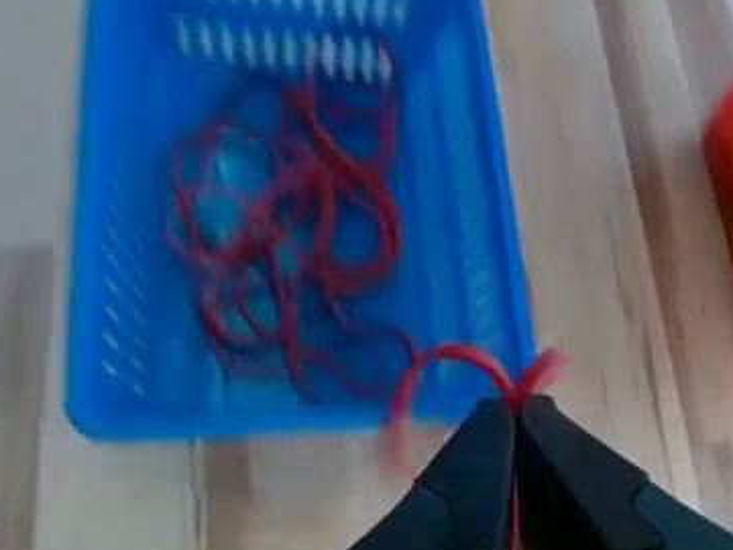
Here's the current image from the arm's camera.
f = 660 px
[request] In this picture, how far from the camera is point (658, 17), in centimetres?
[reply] Point (658, 17) lies at roughly 32.0 centimetres from the camera.
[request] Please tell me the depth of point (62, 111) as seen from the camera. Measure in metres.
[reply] The depth of point (62, 111) is 0.236 metres.
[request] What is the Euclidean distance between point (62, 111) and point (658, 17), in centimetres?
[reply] The straight-line distance between point (62, 111) and point (658, 17) is 27.0 centimetres.
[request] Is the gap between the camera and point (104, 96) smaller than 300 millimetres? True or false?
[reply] true
